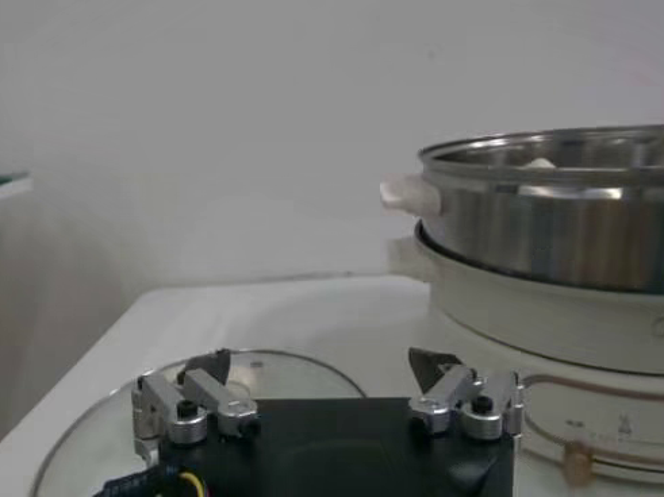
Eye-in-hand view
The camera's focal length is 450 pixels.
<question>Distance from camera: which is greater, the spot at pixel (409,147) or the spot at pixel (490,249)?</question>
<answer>I'd go with the spot at pixel (409,147).</answer>
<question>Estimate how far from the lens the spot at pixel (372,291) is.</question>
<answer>About 67.4 cm from the camera.</answer>
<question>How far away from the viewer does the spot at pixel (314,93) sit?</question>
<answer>Roughly 65.1 cm from the viewpoint.</answer>
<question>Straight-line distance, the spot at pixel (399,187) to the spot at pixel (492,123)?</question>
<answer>About 36.4 cm apart.</answer>
